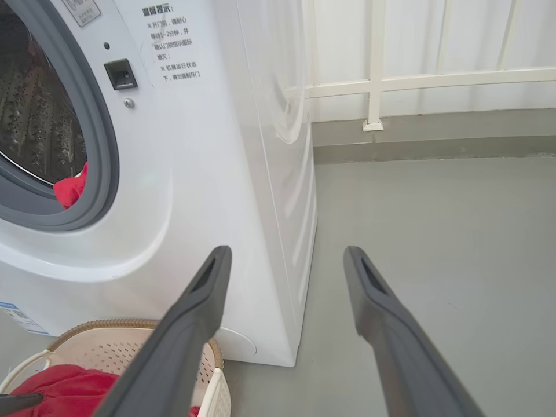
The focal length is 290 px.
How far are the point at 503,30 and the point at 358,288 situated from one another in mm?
1229

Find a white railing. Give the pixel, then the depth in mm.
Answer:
[429, 81], 1012 mm

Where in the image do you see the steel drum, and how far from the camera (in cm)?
(1, 93), 52.5 cm

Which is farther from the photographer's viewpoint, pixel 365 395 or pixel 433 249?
pixel 433 249

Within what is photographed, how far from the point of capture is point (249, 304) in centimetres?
36.1

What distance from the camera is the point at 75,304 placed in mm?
451

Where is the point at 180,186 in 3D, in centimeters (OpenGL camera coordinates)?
(-9.2, 2.0, -27.0)

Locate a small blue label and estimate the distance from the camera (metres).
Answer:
(18, 315), 0.531 metres

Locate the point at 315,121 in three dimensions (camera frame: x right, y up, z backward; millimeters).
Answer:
(155, 361, -1210)

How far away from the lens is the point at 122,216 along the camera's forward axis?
337 millimetres

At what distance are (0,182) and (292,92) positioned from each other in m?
0.45

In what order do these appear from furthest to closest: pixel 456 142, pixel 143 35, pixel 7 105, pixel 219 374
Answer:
pixel 456 142, pixel 7 105, pixel 219 374, pixel 143 35

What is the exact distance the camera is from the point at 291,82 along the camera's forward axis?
0.45m

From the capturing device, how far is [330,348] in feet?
1.61

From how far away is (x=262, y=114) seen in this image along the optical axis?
0.916 ft

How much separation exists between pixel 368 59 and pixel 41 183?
40.76 inches

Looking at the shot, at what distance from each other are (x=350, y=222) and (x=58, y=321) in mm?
697

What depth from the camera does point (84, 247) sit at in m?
0.38

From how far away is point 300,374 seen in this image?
1.503 feet

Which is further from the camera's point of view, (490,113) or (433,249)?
(490,113)
